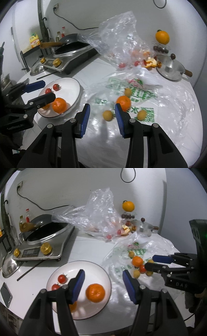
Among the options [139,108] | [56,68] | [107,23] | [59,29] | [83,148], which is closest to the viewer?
[83,148]

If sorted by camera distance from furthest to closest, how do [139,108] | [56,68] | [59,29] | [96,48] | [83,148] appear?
[59,29]
[96,48]
[56,68]
[139,108]
[83,148]

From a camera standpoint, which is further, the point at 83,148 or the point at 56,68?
the point at 56,68

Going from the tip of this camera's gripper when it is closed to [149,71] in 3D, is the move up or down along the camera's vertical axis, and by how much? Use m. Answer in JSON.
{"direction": "up", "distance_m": 0.071}

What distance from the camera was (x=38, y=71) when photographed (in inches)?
19.29

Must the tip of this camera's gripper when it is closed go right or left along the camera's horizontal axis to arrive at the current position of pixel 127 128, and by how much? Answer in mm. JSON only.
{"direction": "right", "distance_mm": 23}

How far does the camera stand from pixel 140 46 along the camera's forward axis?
0.994 ft

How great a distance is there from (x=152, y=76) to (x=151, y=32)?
1.497 feet

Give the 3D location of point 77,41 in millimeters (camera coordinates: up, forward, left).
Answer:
(283, 450, 163)

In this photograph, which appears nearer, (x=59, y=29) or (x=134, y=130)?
(x=134, y=130)

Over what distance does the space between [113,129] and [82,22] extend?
808 millimetres

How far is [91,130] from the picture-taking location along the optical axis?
0.166 m

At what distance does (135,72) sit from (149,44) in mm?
450

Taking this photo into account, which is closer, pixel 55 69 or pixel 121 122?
pixel 121 122

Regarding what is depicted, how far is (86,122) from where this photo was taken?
0.086 m

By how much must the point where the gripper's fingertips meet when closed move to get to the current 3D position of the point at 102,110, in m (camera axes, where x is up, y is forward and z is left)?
(-0.034, 0.078, 0.000)

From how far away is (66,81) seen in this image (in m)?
0.290

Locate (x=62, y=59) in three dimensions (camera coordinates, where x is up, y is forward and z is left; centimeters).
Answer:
(11.8, 33.3, 19.0)

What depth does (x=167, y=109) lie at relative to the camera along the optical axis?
6.38 inches

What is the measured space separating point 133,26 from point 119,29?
71 millimetres

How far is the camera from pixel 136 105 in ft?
0.680

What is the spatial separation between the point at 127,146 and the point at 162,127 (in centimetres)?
10.1

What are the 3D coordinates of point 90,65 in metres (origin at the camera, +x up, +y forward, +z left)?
(0.100, 0.413, 0.061)

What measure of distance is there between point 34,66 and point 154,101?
805mm

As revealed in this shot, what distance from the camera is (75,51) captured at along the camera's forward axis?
37.4 cm

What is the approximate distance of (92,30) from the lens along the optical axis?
576mm

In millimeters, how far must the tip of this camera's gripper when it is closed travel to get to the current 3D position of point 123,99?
77
